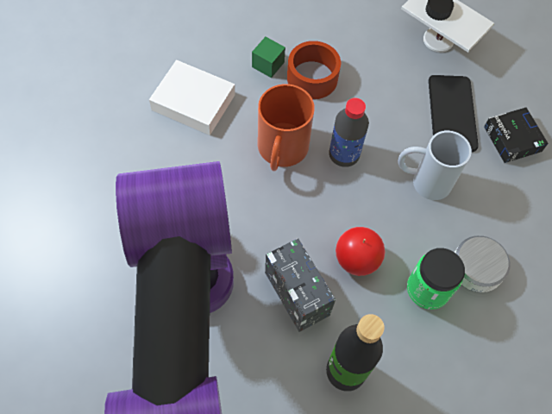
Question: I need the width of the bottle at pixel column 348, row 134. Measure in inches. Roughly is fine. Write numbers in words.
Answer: Two inches.

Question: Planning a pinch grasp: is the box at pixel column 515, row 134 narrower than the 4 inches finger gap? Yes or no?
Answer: Yes.

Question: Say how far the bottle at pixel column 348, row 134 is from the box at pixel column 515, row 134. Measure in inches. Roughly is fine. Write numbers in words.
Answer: Twelve inches.

